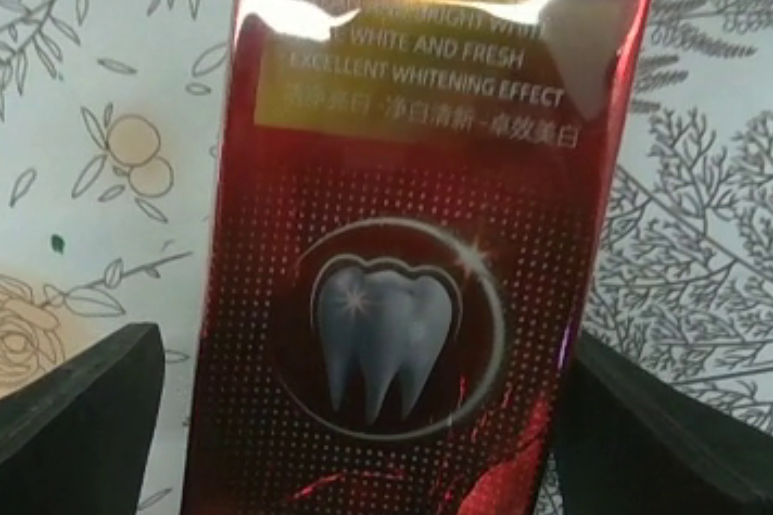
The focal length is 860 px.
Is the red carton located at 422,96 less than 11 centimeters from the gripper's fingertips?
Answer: yes
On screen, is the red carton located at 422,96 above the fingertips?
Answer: yes
